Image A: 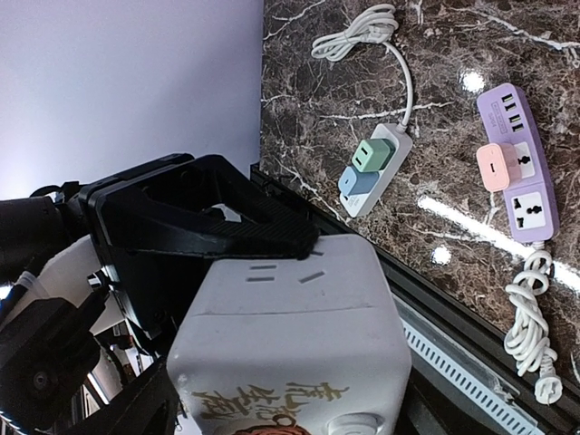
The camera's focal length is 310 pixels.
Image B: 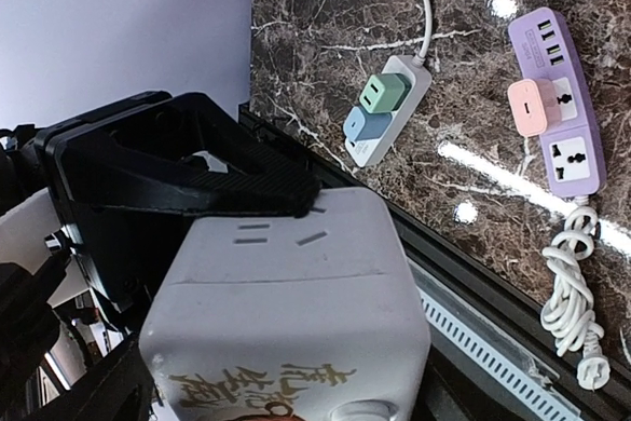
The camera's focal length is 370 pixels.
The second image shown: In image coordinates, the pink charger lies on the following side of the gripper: right.
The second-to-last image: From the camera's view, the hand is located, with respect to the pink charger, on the left.
